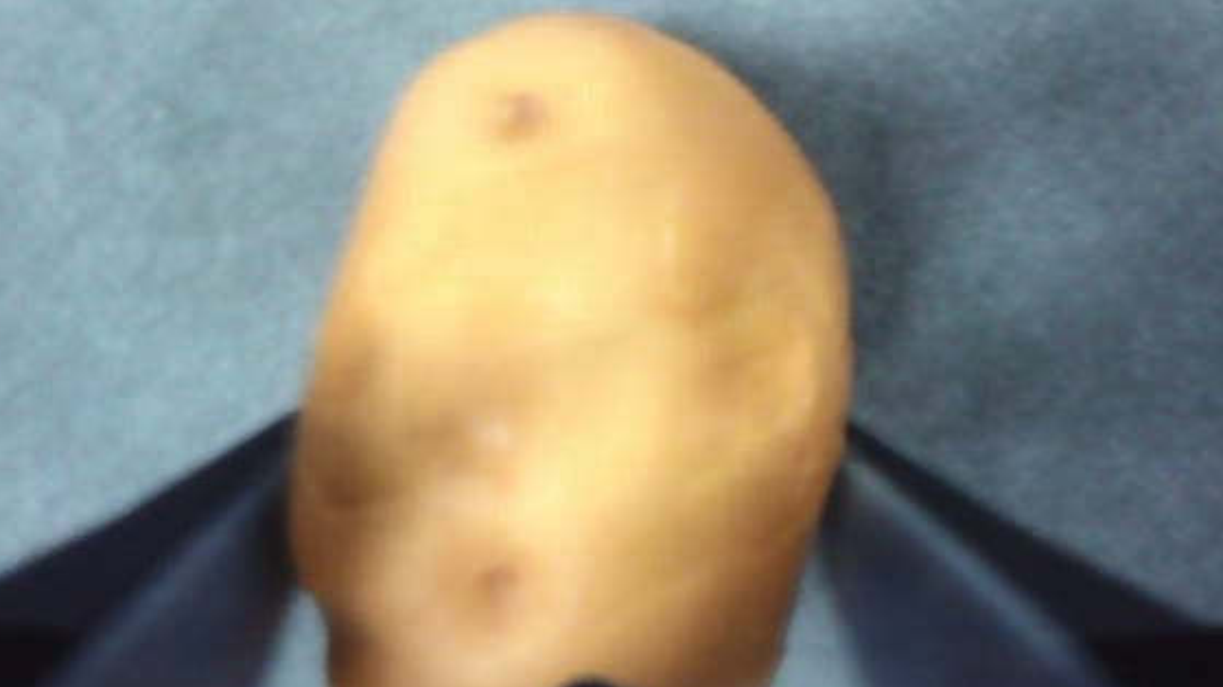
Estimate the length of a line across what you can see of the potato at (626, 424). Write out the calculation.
True span ≈ 5.1 cm
Endpoints: (317, 349), (831, 475)
Apparent span = √((831 − 317)² + (475 − 349)²) = 529 px
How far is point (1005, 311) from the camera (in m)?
0.134
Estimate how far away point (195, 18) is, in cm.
15.1
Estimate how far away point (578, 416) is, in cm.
8.2
